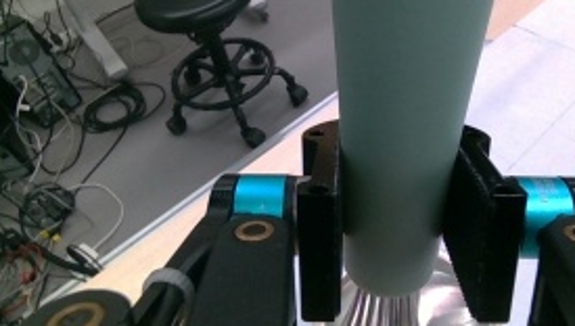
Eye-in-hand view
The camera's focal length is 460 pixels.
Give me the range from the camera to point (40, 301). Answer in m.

1.22 m

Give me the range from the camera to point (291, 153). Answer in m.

0.51 m

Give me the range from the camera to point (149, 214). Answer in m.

1.33 m

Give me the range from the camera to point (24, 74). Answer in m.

1.46 m

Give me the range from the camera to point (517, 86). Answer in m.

0.49 m

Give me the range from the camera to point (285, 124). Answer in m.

1.43 m

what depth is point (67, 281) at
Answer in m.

1.24 m

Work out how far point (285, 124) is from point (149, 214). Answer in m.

0.47 m

